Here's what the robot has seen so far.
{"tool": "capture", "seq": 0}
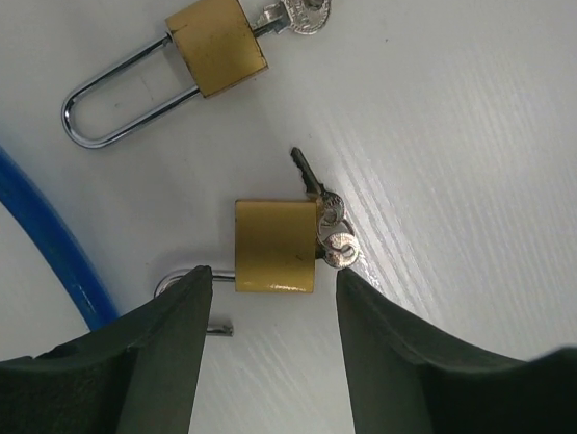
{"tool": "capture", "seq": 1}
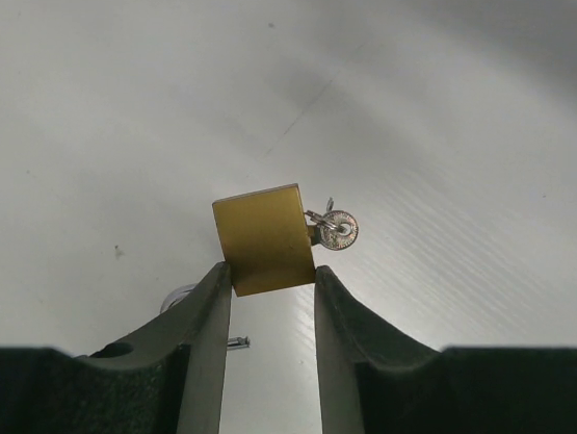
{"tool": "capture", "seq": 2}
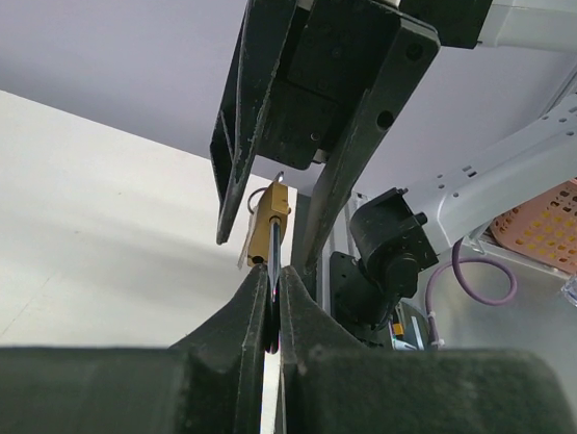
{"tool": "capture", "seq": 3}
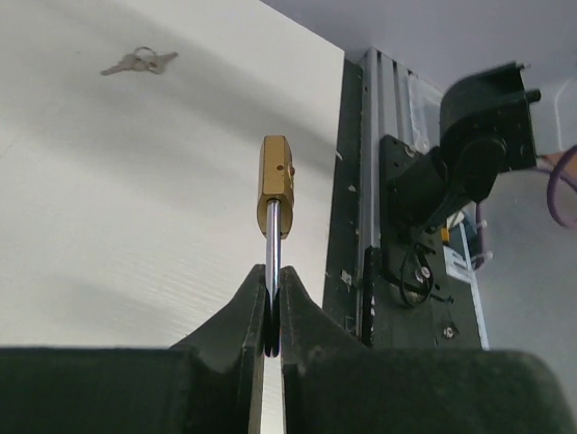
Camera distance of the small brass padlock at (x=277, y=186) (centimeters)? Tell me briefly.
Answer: Looks like 13.1 cm.
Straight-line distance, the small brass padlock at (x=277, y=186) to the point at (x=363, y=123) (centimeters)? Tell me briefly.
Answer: Estimated: 41.1 cm.
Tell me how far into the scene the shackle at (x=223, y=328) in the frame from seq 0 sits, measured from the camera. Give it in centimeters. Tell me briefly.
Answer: That's 17.2 cm.
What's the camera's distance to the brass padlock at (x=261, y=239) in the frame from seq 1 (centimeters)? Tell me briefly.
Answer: The brass padlock at (x=261, y=239) in the frame from seq 1 sits about 14.0 cm away.
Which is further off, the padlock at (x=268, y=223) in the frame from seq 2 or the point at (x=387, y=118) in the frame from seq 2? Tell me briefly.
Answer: The farther one is the point at (x=387, y=118) in the frame from seq 2.
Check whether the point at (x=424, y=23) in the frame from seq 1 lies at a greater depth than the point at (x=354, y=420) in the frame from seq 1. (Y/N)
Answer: Y
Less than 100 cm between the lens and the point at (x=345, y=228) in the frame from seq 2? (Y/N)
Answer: Y
